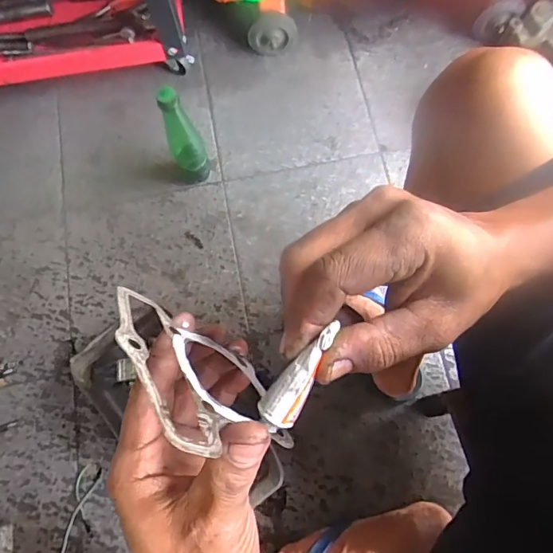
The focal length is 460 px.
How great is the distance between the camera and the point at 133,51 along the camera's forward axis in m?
0.83

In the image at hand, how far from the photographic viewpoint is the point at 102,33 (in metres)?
0.85

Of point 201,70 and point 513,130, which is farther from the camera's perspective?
point 201,70

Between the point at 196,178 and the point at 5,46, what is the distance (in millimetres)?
442

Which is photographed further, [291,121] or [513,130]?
[291,121]

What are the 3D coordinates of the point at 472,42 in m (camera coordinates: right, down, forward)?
(0.386, -0.461, 0.910)

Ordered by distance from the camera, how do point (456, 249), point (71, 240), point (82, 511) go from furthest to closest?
point (71, 240)
point (82, 511)
point (456, 249)

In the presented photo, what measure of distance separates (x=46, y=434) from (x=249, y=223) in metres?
0.48

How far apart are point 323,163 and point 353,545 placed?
0.61 metres

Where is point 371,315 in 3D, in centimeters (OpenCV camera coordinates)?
(4.6, 1.9, 22.3)

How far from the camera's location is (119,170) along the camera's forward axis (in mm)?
882

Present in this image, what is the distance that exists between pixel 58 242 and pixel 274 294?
406mm

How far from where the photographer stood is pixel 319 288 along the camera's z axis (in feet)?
0.64

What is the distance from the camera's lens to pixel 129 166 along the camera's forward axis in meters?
0.88

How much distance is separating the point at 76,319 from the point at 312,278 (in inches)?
27.22

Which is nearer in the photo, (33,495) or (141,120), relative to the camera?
(33,495)

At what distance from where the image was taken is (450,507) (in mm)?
670

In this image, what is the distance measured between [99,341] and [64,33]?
1.899 ft

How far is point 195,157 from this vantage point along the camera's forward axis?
31.18 inches

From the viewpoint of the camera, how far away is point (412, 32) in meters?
0.92

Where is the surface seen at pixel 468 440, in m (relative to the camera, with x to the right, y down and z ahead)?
(0.219, 0.187, 0.527)

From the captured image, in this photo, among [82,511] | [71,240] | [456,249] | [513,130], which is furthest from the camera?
[71,240]

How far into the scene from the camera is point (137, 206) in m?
0.85
